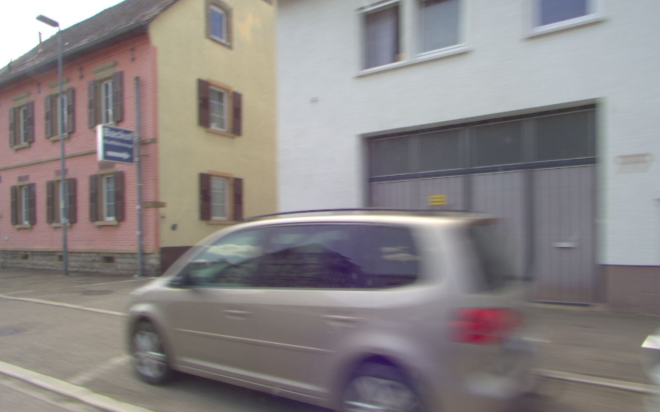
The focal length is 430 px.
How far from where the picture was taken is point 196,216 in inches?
573

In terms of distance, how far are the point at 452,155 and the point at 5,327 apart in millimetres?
8486

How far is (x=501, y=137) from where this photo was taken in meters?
8.03

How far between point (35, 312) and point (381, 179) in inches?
293

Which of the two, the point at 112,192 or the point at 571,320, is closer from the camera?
the point at 571,320

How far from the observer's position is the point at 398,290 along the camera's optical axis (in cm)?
268

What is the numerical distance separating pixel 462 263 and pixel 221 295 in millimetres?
2033

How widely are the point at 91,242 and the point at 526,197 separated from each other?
14038mm

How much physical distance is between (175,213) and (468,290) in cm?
1273

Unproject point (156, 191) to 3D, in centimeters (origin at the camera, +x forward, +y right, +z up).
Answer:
(1340, -532, 41)

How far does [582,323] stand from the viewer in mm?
6189

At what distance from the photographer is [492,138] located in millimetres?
8122

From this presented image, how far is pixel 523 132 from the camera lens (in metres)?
7.85

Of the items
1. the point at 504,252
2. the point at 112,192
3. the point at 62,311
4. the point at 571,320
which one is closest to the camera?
the point at 504,252

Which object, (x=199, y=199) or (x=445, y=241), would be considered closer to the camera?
(x=445, y=241)

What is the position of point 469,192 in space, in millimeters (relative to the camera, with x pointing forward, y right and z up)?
(8317, 2712, 251)

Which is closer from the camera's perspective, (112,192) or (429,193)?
(429,193)

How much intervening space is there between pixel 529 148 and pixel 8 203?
20.4 metres

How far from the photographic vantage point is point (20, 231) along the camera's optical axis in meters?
17.9

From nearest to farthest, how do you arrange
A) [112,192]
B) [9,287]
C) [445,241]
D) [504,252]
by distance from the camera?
[445,241], [504,252], [9,287], [112,192]

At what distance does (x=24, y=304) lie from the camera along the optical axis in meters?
9.47

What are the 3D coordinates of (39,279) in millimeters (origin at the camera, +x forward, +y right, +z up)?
(13932, -9377, -2301)

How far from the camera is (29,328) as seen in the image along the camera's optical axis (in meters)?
7.04
